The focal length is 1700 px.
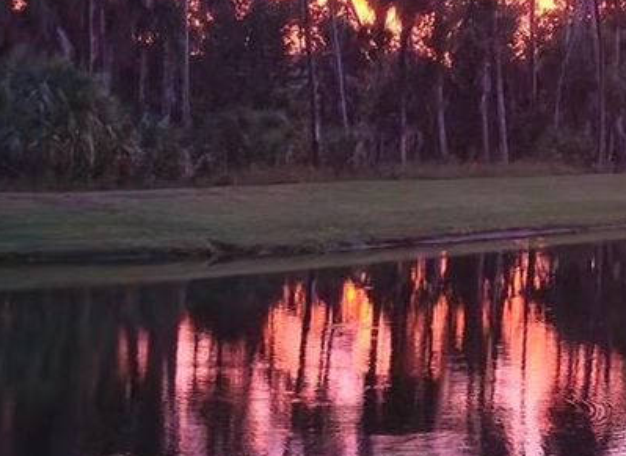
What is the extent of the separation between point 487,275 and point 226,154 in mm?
19856

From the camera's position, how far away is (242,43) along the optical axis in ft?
215

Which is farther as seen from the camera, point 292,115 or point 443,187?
point 292,115

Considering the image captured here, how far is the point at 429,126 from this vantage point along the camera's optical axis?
6444cm

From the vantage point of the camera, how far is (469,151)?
64683 millimetres

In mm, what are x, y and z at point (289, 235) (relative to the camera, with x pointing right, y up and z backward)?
(-479, -156, -34958)

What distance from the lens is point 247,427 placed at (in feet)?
48.8

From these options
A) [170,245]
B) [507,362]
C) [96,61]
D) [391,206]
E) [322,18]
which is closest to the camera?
[507,362]

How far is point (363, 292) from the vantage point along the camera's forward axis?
1054 inches

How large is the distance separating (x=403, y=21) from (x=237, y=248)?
29.2 meters

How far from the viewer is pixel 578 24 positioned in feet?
224

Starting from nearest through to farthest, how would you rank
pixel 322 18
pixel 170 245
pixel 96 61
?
pixel 170 245
pixel 96 61
pixel 322 18

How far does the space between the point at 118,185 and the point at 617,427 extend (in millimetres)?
27811

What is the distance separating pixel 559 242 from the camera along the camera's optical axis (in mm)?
38272

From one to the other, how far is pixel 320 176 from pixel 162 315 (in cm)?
2557

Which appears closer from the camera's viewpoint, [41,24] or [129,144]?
[129,144]

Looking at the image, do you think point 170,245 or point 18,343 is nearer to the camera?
point 18,343

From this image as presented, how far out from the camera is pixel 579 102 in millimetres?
67529

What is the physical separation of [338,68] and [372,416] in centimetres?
4302

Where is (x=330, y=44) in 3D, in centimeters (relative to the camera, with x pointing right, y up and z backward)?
(66, 708, -6527)

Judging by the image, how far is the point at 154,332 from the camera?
21.0 metres

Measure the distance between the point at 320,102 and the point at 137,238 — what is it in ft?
103

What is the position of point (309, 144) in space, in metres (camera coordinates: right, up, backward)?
(-0.10, 2.59, -52.88)
